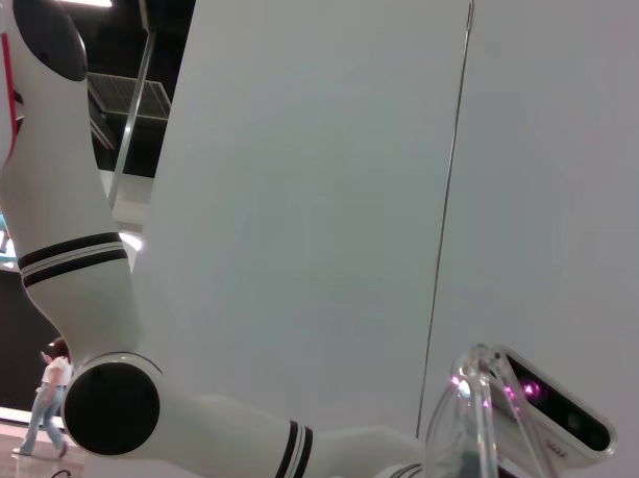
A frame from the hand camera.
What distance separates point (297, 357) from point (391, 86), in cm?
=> 40.2
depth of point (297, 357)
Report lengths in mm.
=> 757
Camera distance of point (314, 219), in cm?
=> 82.4
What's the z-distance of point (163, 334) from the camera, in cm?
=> 77.7
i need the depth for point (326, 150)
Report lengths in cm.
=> 85.9
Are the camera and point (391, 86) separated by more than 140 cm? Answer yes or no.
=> no
